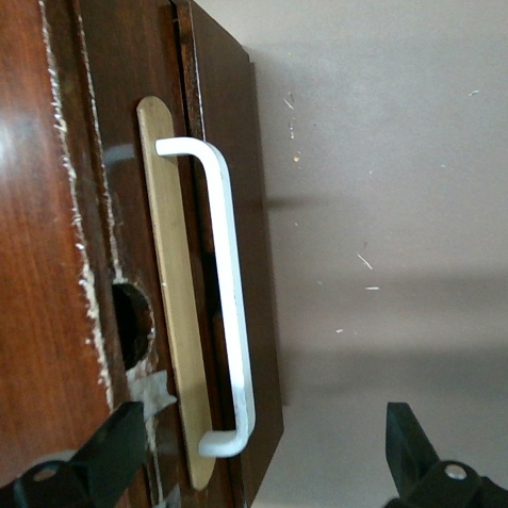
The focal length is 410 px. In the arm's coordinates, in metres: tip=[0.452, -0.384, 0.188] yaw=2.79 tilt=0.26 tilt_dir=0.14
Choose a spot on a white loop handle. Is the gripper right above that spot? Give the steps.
White loop handle: pixel (227, 294)
Going straight down, the gripper lands at: (331, 283)
Gap right in the image ≈ -0.028 m
Gap up in the image ≈ 0.036 m (measured in the arm's xy plane; from this camera angle, the point appears below the landing spot)
Image right, in the arm's axes = (cos(yaw), sin(yaw)) = (cos(2.79), sin(2.79)) = (-0.939, 0.344)
Image up, in the arm's axes = (-sin(yaw), cos(yaw)) = (-0.344, -0.939)
Move = gap right × image right + gap up × image up = -0.028 × (-0.939, 0.344) + 0.036 × (-0.344, -0.939) = (0.014, -0.043) m
Goal = tip + move = (0.452, -0.384) + (0.014, -0.043) = (0.466, -0.427) m
Distance to move = √(0.014² + (-0.043)²) = 0.045 m
Lined up (within 0.02 m)? 0.045 ≥ 0.02, so no
